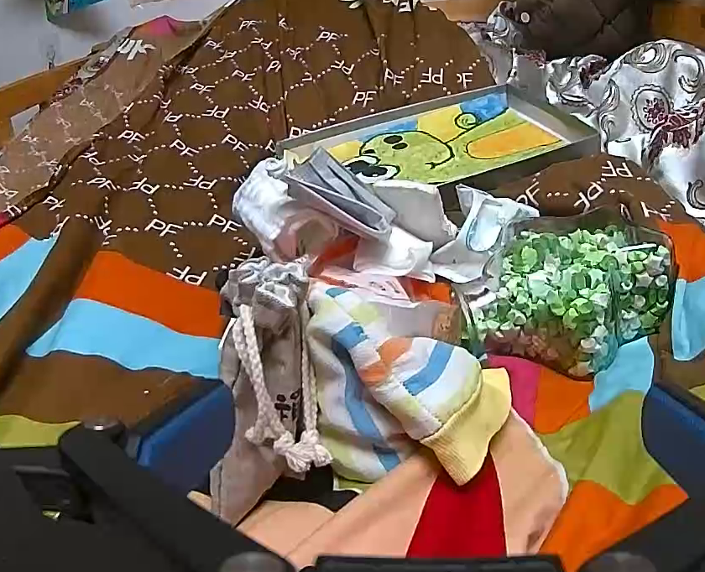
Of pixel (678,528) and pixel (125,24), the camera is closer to pixel (678,528).
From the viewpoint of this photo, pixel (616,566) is 5.6 cm away.
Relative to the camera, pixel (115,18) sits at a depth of 136.3 cm.
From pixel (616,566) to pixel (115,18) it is 159.9 cm.
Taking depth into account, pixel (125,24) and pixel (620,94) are 117.1 cm apart.
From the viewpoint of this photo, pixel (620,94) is 76.7 cm away.
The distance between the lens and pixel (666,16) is 83.8 cm.
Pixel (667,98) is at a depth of 71.5 cm.
